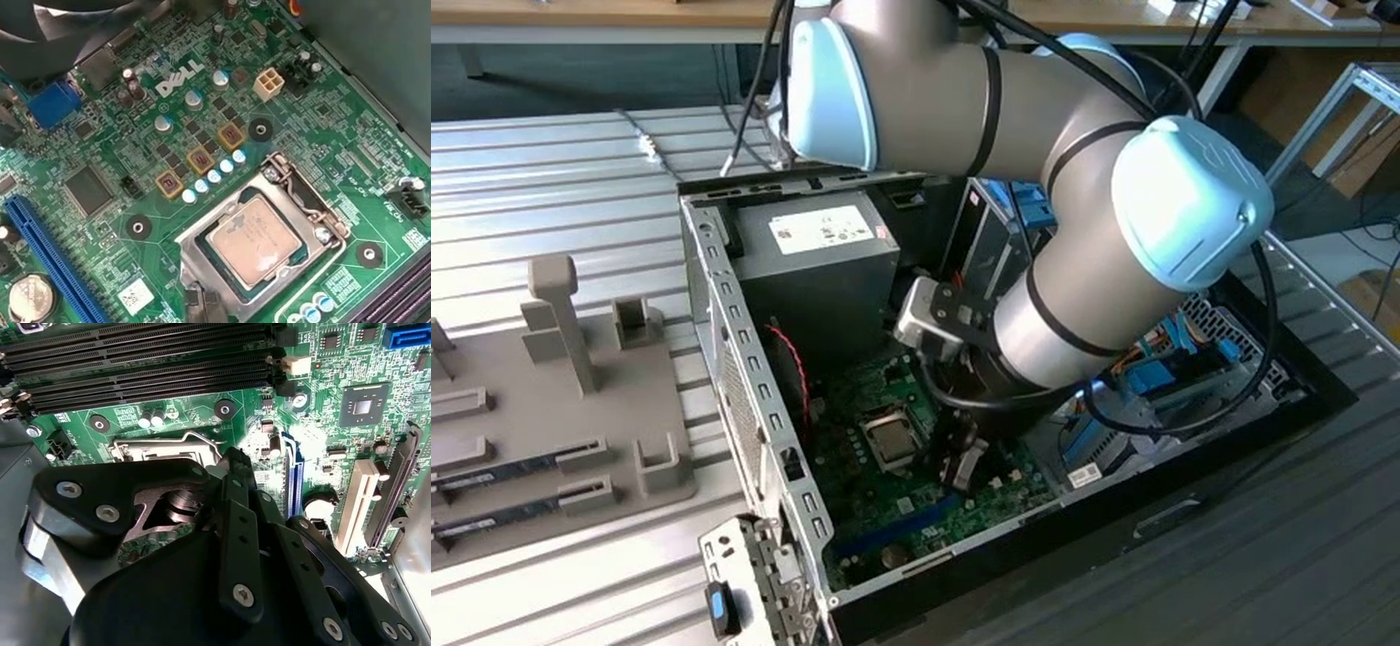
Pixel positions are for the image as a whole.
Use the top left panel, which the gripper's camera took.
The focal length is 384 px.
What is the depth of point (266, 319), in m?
0.164
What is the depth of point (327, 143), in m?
0.178
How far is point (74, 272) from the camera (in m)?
0.167
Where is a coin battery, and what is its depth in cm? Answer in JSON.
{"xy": [31, 298], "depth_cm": 16.3}
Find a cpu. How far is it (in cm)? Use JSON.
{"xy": [258, 241], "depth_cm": 16.4}
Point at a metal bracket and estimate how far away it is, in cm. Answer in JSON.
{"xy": [299, 201], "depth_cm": 17.0}
